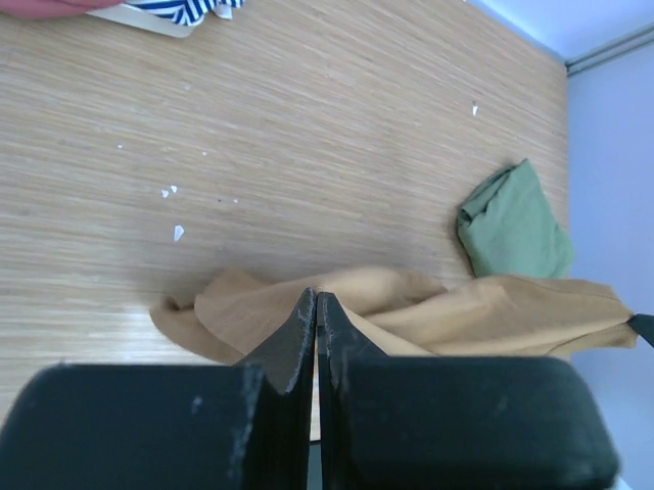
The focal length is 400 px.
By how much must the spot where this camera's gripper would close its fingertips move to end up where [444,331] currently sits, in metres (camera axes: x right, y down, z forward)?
(0.098, 0.050, 0.177)

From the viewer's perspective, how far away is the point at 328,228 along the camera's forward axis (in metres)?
0.504

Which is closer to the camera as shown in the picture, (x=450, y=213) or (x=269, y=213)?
(x=269, y=213)

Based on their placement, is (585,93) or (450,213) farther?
(585,93)

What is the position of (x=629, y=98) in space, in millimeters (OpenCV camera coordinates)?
(601, -297, 790)

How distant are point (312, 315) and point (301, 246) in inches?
14.59

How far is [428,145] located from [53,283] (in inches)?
20.00

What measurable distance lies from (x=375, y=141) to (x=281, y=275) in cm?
23.3

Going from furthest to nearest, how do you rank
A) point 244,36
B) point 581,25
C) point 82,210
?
point 581,25, point 244,36, point 82,210

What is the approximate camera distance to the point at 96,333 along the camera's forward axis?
0.363 meters

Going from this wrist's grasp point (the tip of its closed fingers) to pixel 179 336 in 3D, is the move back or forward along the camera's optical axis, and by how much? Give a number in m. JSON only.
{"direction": "forward", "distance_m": 0.221}

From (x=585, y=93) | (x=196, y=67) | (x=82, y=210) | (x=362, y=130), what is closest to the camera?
(x=82, y=210)

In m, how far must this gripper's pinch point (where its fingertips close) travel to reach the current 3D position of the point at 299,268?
0.331

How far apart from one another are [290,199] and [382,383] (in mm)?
453

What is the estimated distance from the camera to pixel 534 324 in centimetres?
34.8

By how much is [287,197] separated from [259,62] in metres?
0.161

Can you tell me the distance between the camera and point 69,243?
357mm

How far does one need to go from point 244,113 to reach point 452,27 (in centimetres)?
42.1

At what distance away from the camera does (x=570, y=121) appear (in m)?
0.874

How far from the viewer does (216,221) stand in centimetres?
42.9

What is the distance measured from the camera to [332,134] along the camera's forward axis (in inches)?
20.32

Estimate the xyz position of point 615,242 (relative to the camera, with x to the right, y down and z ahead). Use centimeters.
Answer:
(56.8, -1.0, 78.3)

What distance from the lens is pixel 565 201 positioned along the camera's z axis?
0.814 meters

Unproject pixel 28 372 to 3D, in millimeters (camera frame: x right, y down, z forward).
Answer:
(-254, 106, 335)

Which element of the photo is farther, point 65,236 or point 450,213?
point 450,213

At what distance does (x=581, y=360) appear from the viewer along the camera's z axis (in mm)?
815

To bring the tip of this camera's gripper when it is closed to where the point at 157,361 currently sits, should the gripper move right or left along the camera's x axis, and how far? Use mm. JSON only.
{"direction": "left", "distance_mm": 163}
